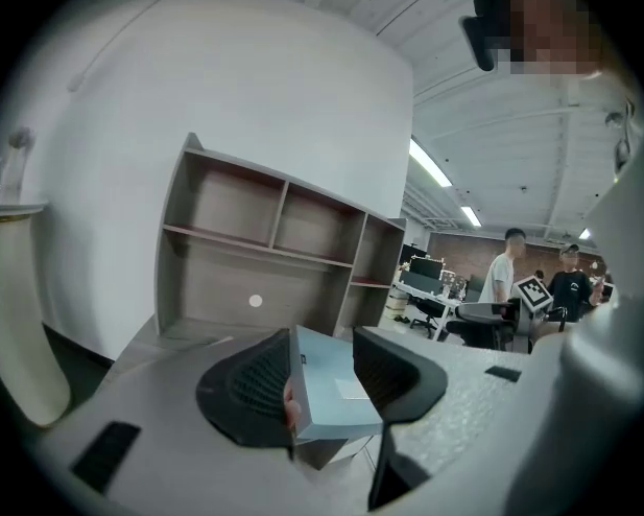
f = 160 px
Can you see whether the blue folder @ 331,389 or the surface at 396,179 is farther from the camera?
The surface at 396,179

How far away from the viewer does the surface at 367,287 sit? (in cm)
82.0 cm

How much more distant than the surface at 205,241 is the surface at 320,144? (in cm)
10.4 cm

